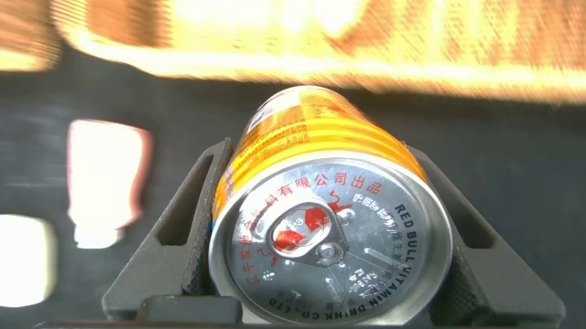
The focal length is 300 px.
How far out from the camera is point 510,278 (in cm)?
7.4

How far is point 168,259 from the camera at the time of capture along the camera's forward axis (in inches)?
3.08

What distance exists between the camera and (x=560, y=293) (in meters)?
0.249

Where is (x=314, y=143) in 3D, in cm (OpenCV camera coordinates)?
(0.6, -0.7, 8.0)

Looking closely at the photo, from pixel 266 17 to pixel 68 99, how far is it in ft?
0.674

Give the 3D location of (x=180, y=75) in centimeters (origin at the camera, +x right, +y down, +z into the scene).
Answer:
(-9.8, -8.2, 26.5)

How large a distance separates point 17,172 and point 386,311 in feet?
1.222

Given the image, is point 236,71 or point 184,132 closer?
point 236,71

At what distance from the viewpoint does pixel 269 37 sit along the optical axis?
0.821 feet

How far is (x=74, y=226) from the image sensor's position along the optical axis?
299 mm

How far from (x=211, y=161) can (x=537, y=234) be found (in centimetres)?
27.5

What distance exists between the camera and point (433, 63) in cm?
23.6

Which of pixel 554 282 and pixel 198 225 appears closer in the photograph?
pixel 198 225

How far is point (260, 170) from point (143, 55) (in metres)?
0.171

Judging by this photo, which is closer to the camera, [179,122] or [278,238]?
[278,238]

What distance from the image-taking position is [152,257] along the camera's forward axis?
0.258 feet

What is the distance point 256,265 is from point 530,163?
0.256 meters

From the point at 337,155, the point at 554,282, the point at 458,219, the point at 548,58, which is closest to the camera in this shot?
the point at 337,155

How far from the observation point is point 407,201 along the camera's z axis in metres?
0.081

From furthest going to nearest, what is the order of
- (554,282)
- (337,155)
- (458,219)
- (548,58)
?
1. (554,282)
2. (548,58)
3. (458,219)
4. (337,155)

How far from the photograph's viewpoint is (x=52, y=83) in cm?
28.3

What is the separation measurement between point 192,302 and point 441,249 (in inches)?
2.62

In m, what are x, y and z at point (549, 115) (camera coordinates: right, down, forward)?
(0.205, -0.041, 0.233)
